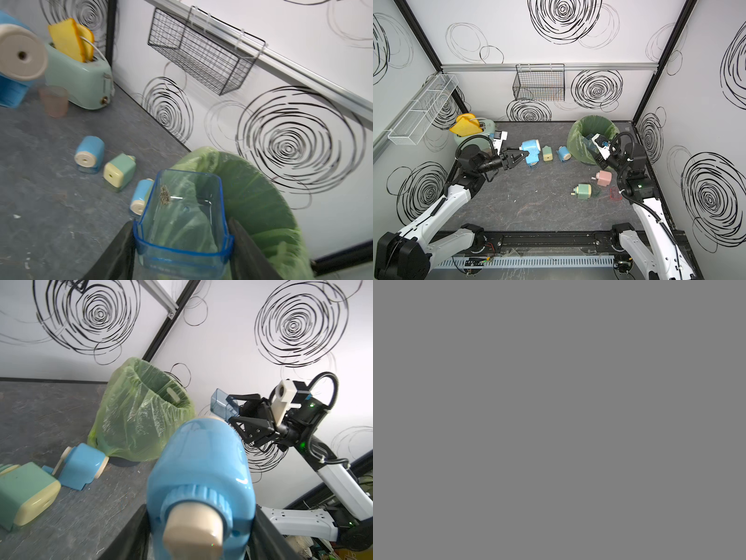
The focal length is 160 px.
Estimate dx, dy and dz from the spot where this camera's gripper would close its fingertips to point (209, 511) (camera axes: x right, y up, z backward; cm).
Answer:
(0.3, 1.6, 3.0)

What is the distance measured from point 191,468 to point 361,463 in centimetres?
89.3

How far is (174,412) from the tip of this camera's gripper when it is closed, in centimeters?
28.2

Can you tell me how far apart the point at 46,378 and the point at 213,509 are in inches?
27.30

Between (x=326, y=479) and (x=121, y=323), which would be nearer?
(x=326, y=479)

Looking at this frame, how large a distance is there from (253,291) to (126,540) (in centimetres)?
85.7

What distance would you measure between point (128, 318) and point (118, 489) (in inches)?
22.59

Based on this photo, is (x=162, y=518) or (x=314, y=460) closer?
(x=162, y=518)

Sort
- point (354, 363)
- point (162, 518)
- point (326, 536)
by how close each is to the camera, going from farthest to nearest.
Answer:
point (354, 363) → point (326, 536) → point (162, 518)

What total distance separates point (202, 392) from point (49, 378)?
1.924 feet

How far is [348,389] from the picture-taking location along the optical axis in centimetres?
57.9

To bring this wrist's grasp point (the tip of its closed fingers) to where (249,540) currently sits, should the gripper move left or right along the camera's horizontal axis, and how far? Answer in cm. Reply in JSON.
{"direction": "right", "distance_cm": 2.4}

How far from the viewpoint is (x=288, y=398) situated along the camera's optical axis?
27.9cm

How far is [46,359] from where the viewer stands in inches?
20.18

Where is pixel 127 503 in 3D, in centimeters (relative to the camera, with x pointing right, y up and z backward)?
(-14.8, -19.9, -40.9)

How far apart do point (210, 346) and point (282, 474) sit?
67.2cm

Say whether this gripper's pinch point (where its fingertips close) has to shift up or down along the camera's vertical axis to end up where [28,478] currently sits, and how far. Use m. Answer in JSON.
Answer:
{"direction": "down", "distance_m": 0.033}

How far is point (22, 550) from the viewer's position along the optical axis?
0.26 m

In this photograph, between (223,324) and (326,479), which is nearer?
(326,479)

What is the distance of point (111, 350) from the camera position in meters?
0.67

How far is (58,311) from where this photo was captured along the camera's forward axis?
0.45m

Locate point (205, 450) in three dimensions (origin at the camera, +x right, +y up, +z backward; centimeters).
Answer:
(1.0, -1.4, -7.8)

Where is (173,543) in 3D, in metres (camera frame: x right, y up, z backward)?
(-0.005, -0.046, -0.062)

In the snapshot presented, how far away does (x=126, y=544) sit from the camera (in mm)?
59

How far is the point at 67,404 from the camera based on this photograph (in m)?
0.51

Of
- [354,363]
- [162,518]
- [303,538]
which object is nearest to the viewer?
[162,518]

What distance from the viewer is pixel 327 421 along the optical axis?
61.9cm
